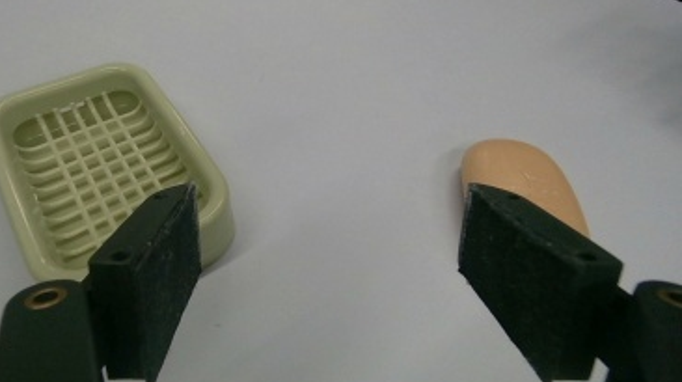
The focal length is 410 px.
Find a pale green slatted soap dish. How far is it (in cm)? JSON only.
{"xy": [90, 142], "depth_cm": 21.1}
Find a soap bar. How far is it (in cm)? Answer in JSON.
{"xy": [505, 163], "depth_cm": 21.5}
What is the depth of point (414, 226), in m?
0.215
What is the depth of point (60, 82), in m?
0.214
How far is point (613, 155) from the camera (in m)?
0.259
